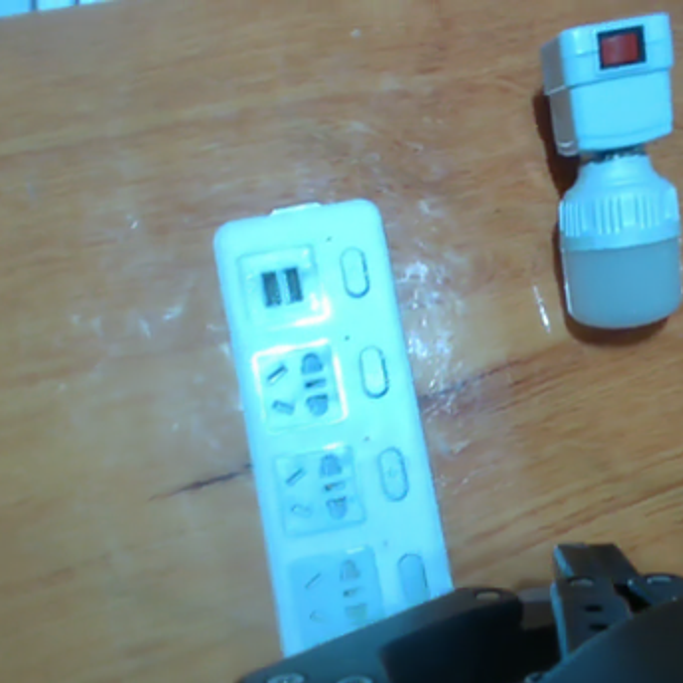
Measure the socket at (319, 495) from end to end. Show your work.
Actual size ≈ 3.2 cm
Edges: (310, 453), (327, 530)
Size in pixels = √((327 - 310)² + (530 - 453)²) = 79 px
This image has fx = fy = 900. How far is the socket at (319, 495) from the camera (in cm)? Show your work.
Depth = focal length × actual size / size in pixels = 900 × 3.2 / 79 = 36.5 cm
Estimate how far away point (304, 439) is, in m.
0.362
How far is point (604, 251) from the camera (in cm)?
36.1
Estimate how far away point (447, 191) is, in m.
0.410
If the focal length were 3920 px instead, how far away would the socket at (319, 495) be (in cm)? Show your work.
Depth = focal length × actual size / size in pixels = 3920 × 3.2 / 79 = 158.8 cm
